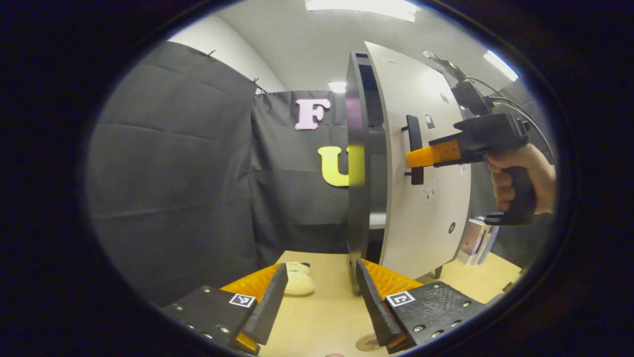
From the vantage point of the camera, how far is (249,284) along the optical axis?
82 mm

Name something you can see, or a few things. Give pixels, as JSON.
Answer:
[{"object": "round brown coaster", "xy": [369, 342]}, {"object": "cream plush toy", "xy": [298, 279]}, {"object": "white cabinet door", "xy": [425, 208]}, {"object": "wooden table", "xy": [327, 318]}, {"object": "shelf", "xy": [377, 220]}, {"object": "handle", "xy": [414, 132]}]
